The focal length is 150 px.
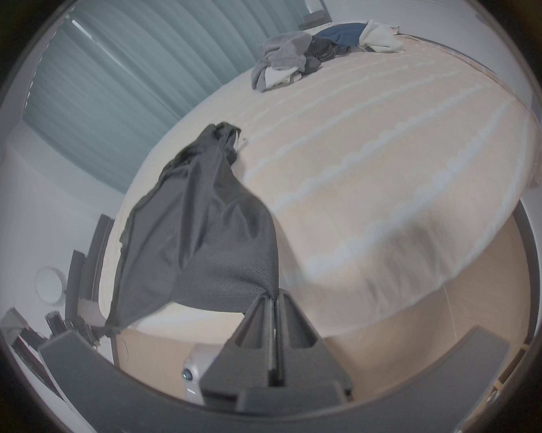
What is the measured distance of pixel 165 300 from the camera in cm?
16.4

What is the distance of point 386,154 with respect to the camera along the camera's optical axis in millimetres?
119

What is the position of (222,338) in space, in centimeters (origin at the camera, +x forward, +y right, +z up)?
(12.5, -5.2, -13.0)

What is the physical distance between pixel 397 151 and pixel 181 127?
101.0cm

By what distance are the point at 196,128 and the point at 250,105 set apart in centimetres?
27.4

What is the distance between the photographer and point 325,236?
0.394ft

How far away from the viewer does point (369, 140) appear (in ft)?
0.440

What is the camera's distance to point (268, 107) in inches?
10.81

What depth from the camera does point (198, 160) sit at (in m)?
0.247

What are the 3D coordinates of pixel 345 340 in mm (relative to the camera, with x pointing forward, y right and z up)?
(85, 58, -97)

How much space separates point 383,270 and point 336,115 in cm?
20.5

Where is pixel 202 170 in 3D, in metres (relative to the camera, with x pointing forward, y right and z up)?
(0.231, -0.116, 0.079)

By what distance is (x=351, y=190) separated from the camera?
0.407 feet

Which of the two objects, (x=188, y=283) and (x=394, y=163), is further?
(x=188, y=283)

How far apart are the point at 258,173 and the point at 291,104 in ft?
0.579

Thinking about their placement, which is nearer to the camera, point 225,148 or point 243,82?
point 225,148

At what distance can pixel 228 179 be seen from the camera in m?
0.192

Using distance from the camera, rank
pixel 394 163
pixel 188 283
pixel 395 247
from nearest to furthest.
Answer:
pixel 395 247 < pixel 394 163 < pixel 188 283

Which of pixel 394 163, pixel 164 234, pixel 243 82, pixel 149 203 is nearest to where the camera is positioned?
pixel 394 163

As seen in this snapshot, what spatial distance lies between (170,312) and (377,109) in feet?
1.336

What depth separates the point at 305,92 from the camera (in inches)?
9.49

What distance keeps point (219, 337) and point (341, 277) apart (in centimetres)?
14.0

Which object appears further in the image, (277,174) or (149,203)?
(149,203)
